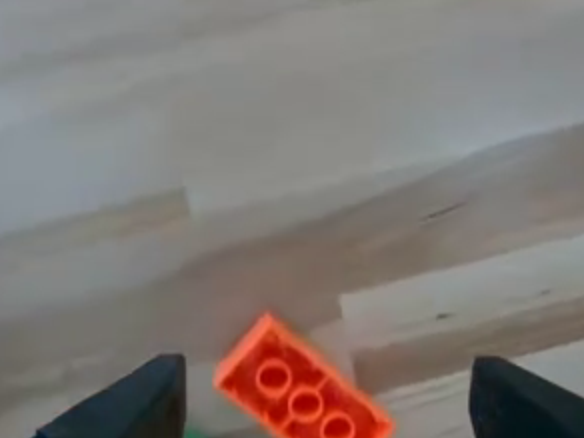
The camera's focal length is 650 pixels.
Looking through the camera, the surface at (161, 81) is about 10.0 inches away.
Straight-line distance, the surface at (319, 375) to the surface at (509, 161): 4.6 inches.
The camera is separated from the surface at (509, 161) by 10.5 inches.
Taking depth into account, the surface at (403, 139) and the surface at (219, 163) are 2.9 inches apart.
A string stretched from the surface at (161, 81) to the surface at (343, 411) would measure 5.7 inches.
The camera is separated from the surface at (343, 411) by 9.7 inches.
